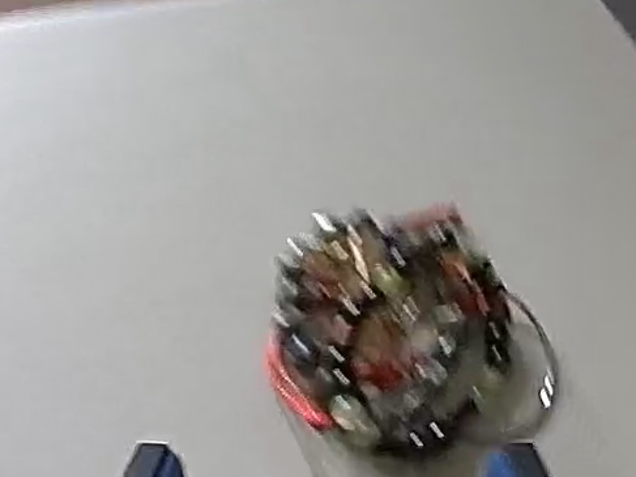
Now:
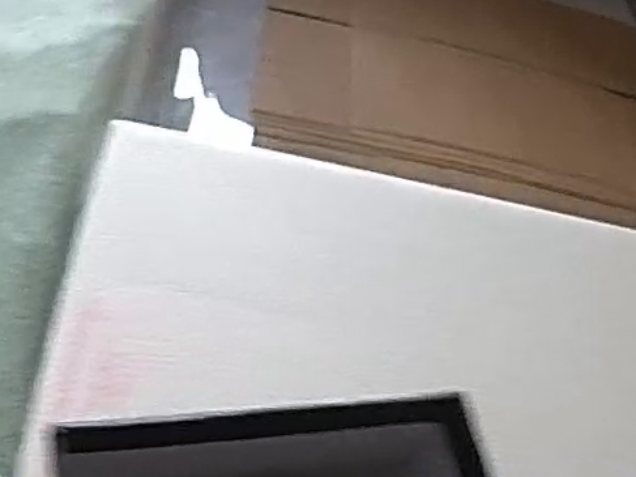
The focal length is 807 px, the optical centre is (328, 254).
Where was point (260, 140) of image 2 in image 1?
out of view
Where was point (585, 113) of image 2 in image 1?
out of view
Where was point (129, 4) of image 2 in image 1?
out of view
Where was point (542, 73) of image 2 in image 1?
out of view
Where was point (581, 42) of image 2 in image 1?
out of view
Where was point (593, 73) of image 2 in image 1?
out of view
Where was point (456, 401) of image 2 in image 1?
out of view
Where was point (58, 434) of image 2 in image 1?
out of view
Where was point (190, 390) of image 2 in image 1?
out of view
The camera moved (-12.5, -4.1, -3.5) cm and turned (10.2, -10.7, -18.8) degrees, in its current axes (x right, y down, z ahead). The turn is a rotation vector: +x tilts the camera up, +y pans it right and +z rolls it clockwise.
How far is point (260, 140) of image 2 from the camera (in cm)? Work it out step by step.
Same point in image 1: out of view, so can't triangulate
Depth ≈ 94.4 cm
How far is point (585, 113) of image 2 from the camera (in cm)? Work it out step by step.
Same point in image 1: out of view, so can't triangulate
Depth ≈ 115.0 cm
